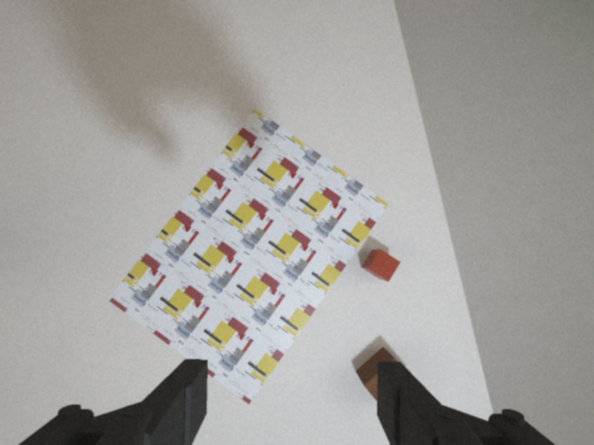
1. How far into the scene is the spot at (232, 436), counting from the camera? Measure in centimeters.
Roughly 39.6 centimeters
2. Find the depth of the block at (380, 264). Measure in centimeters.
Roughly 38.1 centimeters
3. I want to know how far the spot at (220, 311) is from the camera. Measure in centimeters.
Roughly 40.8 centimeters
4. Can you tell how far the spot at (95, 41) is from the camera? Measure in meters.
Roughly 0.433 meters
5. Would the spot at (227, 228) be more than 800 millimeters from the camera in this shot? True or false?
False
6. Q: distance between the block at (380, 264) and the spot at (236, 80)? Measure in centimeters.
Roughly 29.4 centimeters
